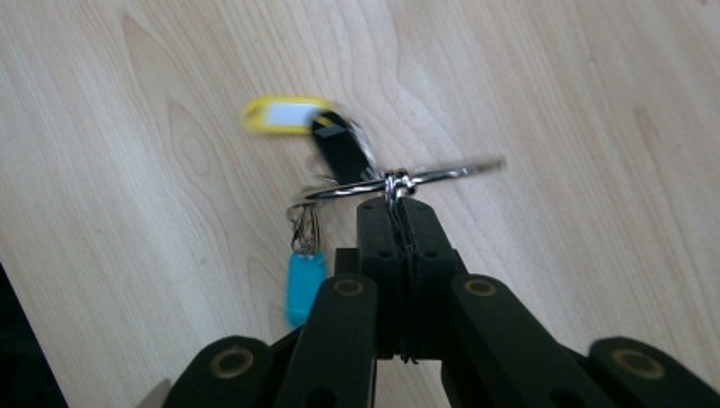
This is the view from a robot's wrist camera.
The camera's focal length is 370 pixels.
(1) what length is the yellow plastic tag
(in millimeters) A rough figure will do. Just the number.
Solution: 40
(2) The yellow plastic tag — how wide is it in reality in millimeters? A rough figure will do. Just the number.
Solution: 19
